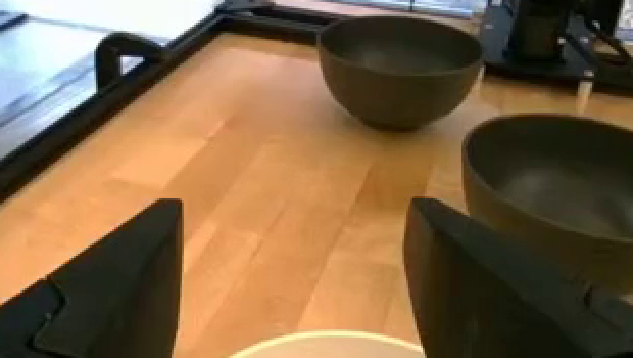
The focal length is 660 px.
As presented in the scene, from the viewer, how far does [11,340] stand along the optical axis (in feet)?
0.198

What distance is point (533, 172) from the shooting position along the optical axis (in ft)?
1.625

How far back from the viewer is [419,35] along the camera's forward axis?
69.7 cm

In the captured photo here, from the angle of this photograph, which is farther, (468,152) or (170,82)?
(170,82)

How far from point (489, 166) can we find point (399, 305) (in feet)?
0.404

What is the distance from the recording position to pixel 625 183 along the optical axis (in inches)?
18.89

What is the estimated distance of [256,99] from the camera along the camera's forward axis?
648mm

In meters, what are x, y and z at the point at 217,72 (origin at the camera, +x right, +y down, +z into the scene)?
(-0.107, -0.114, 0.694)

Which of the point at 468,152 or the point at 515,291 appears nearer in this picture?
the point at 515,291

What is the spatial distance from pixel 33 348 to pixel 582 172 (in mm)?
485

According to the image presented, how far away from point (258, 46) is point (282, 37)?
3.5cm

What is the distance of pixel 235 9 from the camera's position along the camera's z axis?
2.691 feet

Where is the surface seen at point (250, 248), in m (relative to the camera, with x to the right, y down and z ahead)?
(-0.047, 0.046, 0.454)

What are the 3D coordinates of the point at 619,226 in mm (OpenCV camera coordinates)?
(201, 30, 473)

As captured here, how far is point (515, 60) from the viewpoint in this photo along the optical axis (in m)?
0.731

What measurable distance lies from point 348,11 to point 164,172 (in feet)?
1.400

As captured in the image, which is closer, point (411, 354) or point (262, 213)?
point (411, 354)

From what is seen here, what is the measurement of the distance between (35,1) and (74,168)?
309.5 centimetres

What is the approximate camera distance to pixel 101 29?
2913 millimetres

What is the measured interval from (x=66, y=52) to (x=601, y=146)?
2.578m

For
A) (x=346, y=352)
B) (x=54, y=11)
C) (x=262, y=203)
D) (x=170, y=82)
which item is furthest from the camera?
(x=54, y=11)

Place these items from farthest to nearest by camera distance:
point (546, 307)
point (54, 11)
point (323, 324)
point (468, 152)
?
point (54, 11) → point (468, 152) → point (323, 324) → point (546, 307)

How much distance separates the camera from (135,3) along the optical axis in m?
3.266
